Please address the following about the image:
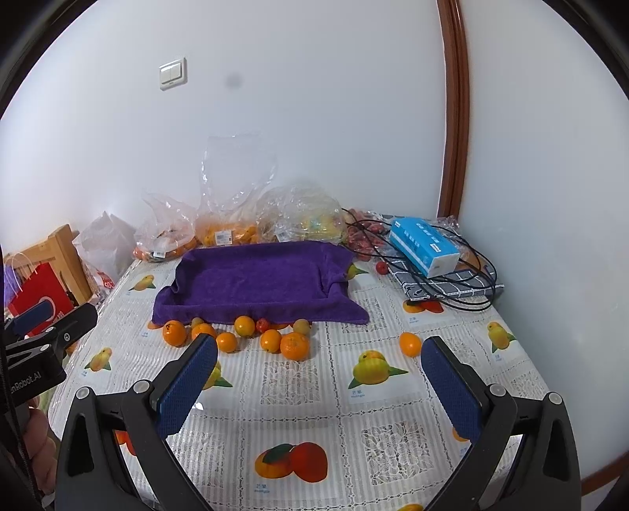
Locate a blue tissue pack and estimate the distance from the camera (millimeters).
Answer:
(425, 245), 454 millimeters

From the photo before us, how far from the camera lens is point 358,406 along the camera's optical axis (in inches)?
10.50

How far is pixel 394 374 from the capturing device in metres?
0.303

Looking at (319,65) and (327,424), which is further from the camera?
(319,65)

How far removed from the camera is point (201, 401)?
10.39 inches

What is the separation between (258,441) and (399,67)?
844mm

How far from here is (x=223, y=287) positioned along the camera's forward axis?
0.469 meters

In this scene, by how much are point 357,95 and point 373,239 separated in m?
0.395

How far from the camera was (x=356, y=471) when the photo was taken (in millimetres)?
197

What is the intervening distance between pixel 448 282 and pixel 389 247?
0.159m

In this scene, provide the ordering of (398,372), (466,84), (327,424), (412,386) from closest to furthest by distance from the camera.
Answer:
1. (327,424)
2. (412,386)
3. (398,372)
4. (466,84)

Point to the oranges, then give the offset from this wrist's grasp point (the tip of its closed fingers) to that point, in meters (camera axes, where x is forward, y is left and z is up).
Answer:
(295,346), offset (0.193, 0.034, -0.073)

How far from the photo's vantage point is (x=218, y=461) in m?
0.199

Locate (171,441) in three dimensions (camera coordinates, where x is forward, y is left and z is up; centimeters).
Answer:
(20.7, 19.1, -22.5)

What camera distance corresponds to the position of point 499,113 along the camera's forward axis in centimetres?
37.0

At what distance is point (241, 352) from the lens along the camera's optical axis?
344 millimetres

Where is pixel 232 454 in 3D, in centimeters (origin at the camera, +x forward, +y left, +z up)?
(20.9, 10.3, -22.1)

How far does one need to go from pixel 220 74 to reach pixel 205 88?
2.23 inches

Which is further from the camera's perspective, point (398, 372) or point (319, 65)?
point (319, 65)
